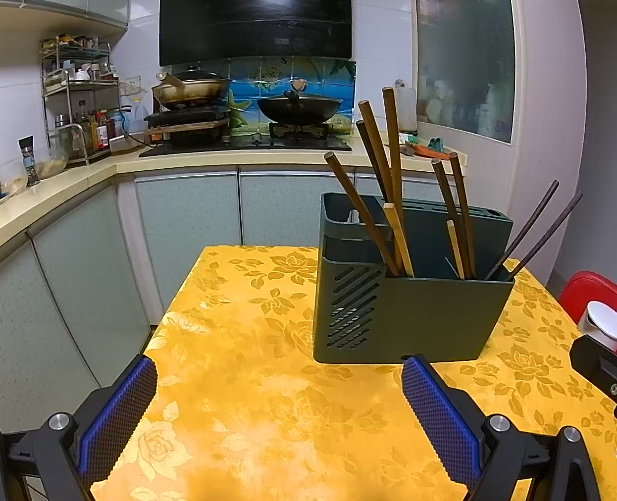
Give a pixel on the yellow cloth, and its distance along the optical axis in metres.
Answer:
[258,440], 0.225 metres

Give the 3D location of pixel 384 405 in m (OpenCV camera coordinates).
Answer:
(0.078, 0.149, 0.265)

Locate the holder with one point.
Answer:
(406, 312)

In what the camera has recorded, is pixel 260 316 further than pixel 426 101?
No

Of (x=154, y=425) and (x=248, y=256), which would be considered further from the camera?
(x=248, y=256)

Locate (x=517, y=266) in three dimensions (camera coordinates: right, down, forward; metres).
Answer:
(0.223, 0.012, 0.268)

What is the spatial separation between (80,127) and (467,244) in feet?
4.107

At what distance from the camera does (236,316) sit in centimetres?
37.8

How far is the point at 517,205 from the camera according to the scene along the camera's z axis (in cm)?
71.1

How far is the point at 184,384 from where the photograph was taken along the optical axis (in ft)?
0.894

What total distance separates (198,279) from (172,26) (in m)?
1.255

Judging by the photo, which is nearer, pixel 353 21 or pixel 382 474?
pixel 382 474

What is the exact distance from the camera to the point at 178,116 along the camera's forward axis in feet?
3.089

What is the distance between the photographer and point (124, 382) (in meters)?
0.078

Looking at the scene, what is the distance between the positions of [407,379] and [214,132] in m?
1.113

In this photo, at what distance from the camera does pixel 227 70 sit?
1.226 m

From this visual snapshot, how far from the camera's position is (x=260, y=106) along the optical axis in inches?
41.12

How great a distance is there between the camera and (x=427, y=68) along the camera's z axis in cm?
114.5

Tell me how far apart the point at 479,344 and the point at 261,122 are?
4.438ft
